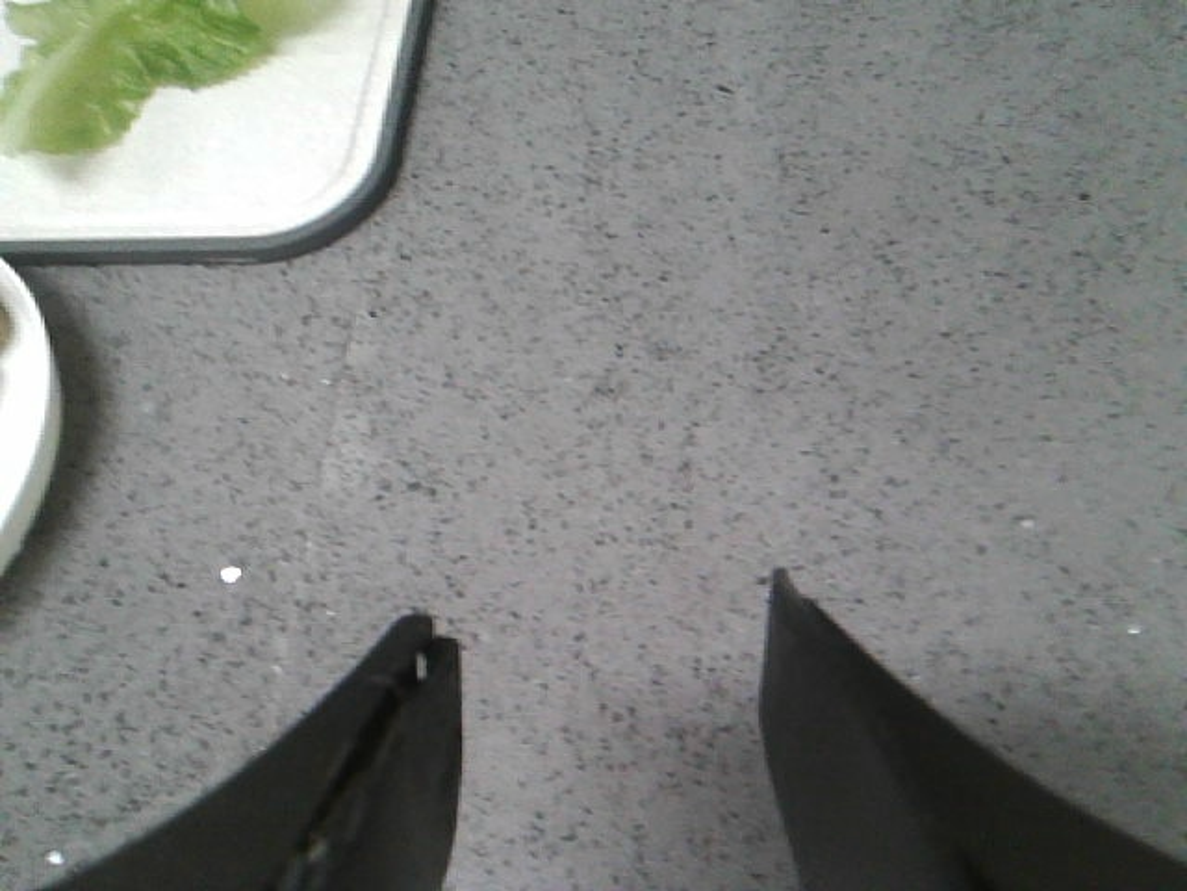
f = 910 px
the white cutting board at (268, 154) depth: 33.1 centimeters
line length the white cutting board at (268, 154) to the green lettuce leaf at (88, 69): 7.7 centimeters
